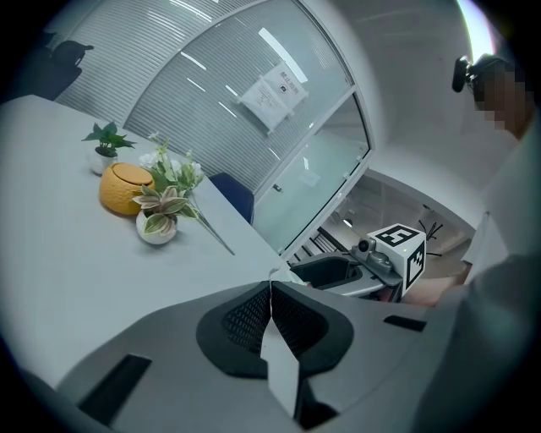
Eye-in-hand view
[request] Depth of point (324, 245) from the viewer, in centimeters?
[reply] 185.3
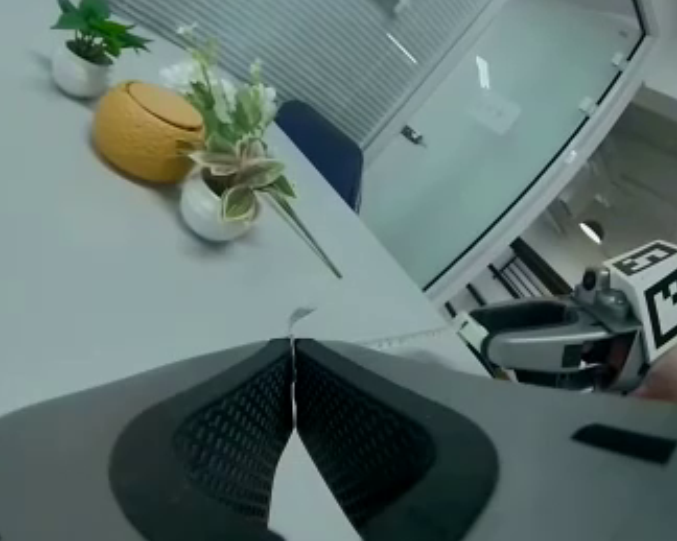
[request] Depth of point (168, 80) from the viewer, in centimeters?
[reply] 25.2
